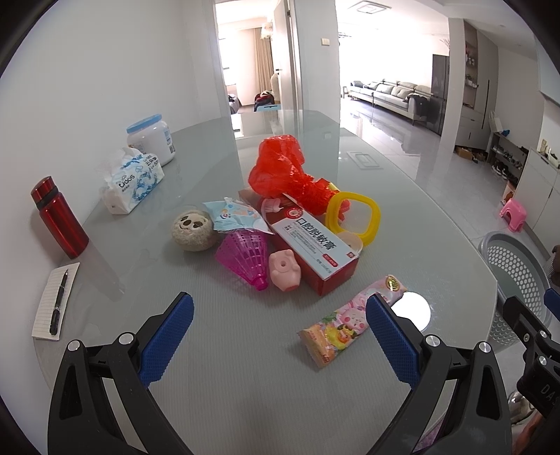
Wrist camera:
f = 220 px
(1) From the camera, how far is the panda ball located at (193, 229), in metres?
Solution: 0.272 metres, roughly.
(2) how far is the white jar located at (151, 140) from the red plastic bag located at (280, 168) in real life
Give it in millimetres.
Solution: It comes to 481 millimetres.
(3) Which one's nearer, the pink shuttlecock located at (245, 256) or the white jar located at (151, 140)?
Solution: The pink shuttlecock is closest.
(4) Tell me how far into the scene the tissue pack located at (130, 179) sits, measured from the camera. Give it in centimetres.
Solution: The depth is 38.5 centimetres.
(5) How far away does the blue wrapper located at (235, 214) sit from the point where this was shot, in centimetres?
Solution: It's roughly 26.7 centimetres from the lens.
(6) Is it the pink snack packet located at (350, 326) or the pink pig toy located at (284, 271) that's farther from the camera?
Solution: The farther one is the pink pig toy.
